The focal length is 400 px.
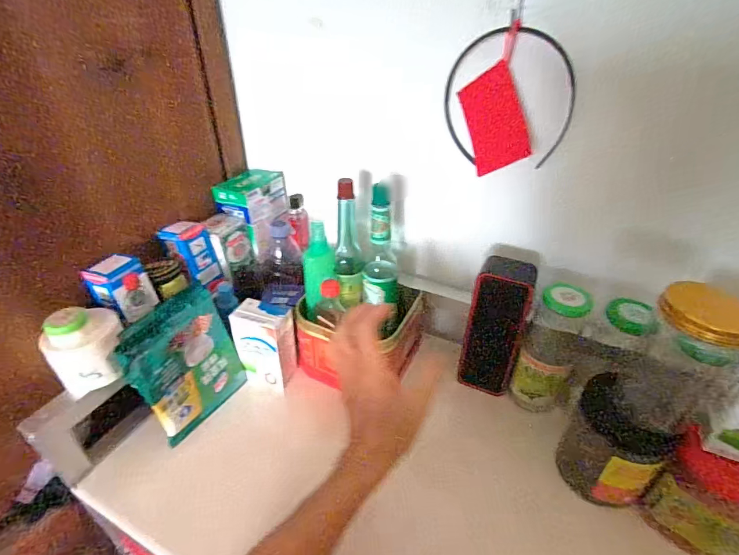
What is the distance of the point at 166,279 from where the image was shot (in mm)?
481

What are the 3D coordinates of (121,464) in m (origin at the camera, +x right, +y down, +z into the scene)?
(-0.298, 0.223, 0.472)

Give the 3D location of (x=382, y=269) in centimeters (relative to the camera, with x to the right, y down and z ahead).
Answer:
(1.6, -1.0, 52.2)

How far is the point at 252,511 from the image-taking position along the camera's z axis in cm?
54.3

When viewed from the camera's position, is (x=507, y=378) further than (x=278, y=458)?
No

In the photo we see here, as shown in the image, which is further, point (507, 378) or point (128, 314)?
point (507, 378)

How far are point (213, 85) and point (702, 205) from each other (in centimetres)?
59.7

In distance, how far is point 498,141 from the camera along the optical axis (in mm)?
410

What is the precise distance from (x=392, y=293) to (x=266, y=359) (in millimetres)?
184

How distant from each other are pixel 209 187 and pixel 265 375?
0.276 meters

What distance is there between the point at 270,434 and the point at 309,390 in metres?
0.081

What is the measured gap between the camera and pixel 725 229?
1.366 feet

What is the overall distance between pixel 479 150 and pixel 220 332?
1.209ft

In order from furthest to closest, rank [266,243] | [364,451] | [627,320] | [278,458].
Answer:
[266,243] → [278,458] → [627,320] → [364,451]

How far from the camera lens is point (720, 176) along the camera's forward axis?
41.7 cm

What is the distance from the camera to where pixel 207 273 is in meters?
0.538

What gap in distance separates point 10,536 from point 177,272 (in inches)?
13.26

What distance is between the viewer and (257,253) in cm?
58.8

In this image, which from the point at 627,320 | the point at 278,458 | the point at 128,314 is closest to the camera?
the point at 627,320

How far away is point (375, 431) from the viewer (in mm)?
331

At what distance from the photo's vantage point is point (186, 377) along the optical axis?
17.70 inches

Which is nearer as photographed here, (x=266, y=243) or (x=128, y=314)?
(x=128, y=314)

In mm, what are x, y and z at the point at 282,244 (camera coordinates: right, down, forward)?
(-128, -48, 580)
